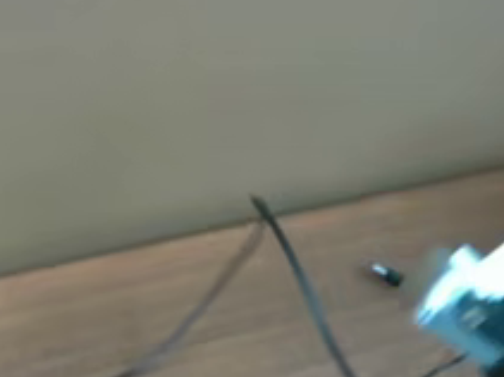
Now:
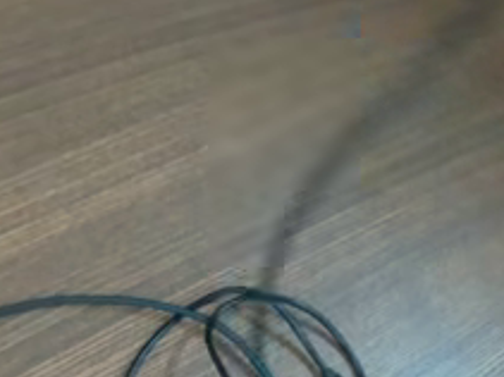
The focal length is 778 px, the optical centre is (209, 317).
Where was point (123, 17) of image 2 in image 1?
[358, 278]
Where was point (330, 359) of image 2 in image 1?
out of view
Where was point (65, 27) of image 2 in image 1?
[318, 282]
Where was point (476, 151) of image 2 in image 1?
out of view
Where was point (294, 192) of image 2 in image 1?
out of view
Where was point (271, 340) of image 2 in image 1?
out of view
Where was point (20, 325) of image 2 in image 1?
out of view
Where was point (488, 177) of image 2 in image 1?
out of view
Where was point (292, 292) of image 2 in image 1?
out of view
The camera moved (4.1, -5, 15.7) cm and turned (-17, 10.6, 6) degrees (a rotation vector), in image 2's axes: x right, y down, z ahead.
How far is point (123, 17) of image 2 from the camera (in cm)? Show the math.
In image 1: (358, 278)
Lens distortion: small
With the camera's turn undone = (358, 278) rotated by (17, -10.6, -6) degrees = (199, 30)
Parallax in x = 199 - 123 = 76 px
Pixels from centre = 199 - 209 = -10 px
Depth = (focal length * move right - pixels from centre * move ahead) / parallax = (778 * 4.1 - (-10) * 15.7) / 76 = (3189.8 - (-157)) / 76 = 3346.8 / 76 = 44.0 cm
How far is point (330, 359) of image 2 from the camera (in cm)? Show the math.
In image 1: out of view, so can't triangulate
Estimated depth: about 40.3 cm
